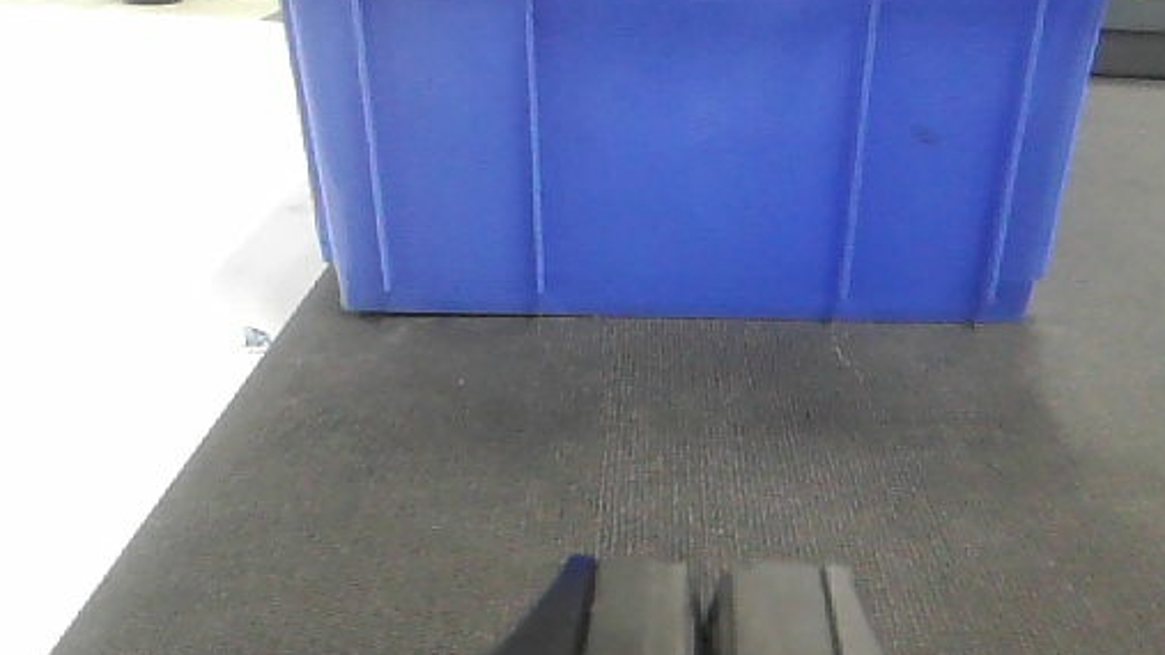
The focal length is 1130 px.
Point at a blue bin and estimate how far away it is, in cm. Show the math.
Location: (685, 113)
Opposite edges: (299, 109), (1081, 109)
Span in pixels = 1081 - 299 = 782 px
Actual span ~ 31.7 cm
Distance = focal length * actual span / span in pixels = 1130 * 31.7 / 782 = 45.8 cm
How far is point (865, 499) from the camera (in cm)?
37.9
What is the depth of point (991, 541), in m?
0.360
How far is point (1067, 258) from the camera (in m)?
0.584
